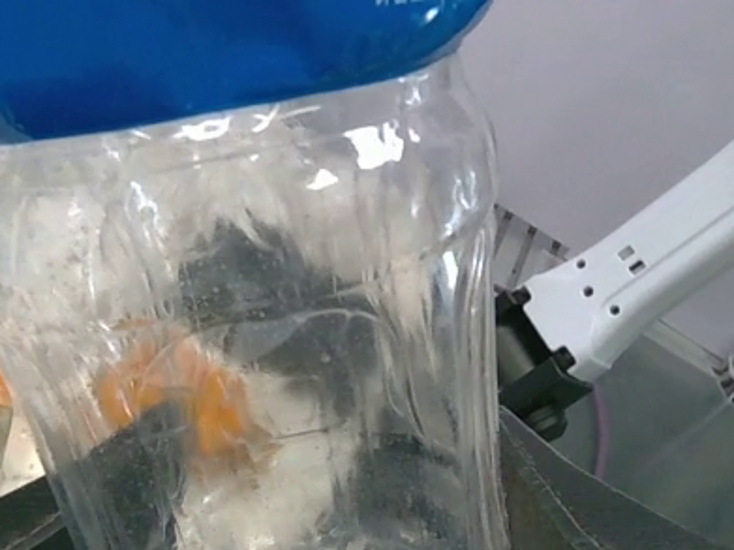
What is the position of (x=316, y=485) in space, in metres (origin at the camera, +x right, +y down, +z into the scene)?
(-0.005, 0.022, 0.075)

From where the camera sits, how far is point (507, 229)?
2.492ft

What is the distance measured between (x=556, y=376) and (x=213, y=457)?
369 mm

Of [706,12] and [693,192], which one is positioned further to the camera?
[706,12]

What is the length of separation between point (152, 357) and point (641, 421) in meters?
0.649

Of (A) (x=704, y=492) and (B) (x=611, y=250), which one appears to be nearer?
(B) (x=611, y=250)

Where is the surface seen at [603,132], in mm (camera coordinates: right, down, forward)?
(217, -130, 685)

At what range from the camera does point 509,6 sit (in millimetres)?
652

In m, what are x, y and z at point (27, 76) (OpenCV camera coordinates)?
(-0.027, -0.016, 0.060)

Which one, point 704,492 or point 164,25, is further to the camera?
point 704,492

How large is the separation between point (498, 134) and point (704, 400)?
32.7 centimetres

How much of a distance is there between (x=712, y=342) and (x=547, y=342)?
41.1 cm

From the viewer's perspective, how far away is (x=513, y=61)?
67.8 centimetres

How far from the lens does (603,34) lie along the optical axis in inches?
25.05

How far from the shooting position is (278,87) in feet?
0.211

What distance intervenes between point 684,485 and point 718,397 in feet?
0.456

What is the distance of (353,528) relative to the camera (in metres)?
0.077

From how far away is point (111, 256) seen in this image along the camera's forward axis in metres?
0.068

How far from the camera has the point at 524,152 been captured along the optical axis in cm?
72.5

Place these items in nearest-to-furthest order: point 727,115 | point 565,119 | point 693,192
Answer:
point 693,192 → point 727,115 → point 565,119

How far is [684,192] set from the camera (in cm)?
40.5

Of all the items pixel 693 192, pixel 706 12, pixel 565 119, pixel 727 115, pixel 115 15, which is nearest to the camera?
pixel 115 15

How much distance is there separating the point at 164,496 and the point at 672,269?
1.224 feet
